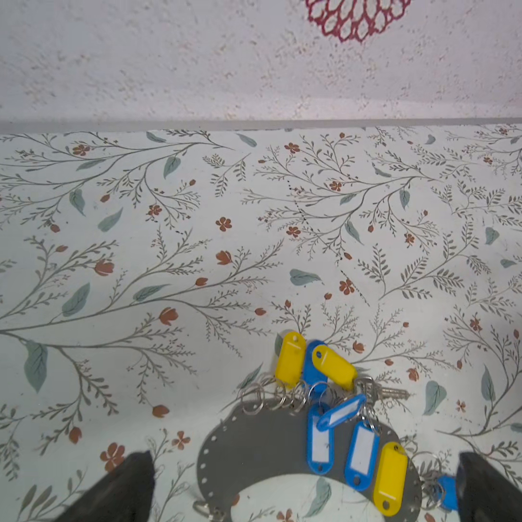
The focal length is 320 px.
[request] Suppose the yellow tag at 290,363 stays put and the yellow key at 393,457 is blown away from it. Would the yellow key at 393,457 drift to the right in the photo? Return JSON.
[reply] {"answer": "yes"}
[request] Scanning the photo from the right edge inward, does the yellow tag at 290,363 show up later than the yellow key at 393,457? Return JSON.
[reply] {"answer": "yes"}
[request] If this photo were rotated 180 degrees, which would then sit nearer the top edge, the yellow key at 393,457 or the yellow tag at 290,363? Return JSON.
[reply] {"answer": "the yellow key"}
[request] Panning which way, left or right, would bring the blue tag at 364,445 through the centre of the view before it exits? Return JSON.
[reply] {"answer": "right"}
